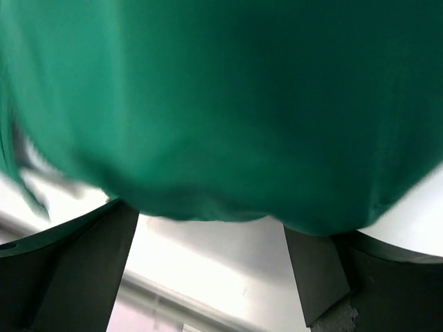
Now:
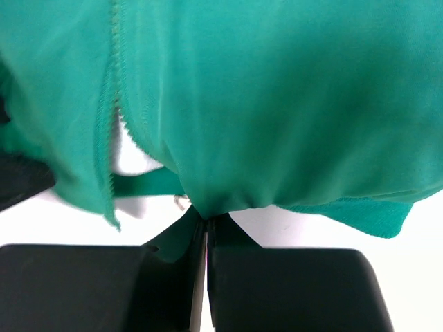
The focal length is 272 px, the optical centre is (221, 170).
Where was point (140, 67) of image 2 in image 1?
out of view
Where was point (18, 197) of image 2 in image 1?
moved
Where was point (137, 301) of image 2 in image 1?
on the gripper
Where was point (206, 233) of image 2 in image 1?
on the gripper
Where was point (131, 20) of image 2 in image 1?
out of view
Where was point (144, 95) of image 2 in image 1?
out of view
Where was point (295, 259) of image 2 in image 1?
on the gripper
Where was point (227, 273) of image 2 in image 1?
on the gripper
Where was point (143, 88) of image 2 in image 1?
out of view
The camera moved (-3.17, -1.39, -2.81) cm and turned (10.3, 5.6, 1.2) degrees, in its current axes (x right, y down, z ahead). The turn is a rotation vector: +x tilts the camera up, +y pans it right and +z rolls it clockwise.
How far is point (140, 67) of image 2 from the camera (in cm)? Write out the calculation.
Match in image 1: out of view, so can't triangulate
Depth by eye ≈ 10.5 cm
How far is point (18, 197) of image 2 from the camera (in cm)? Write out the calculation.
Match in image 1: it moved, so can't triangulate
Depth by eye ≈ 12.5 cm
